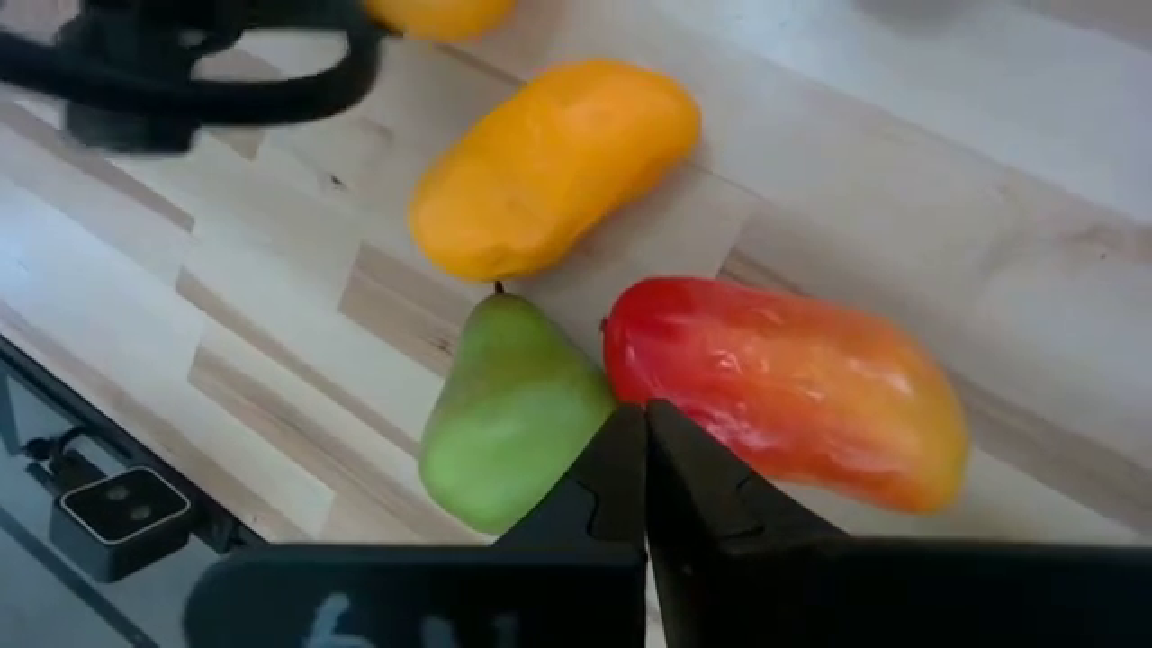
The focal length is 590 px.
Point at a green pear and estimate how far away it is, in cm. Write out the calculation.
Pixel: (526, 404)
Edges: (436, 500), (563, 334)
Apparent size = sqrt((563 - 436)^2 + (500 - 334)^2) = 209 px
Real size: about 7.4 cm
Depth = focal length * real size / apparent size = 590 * 7.4 / 209 = 20.9 cm
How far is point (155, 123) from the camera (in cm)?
15.5
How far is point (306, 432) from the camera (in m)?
0.302
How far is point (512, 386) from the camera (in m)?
0.197
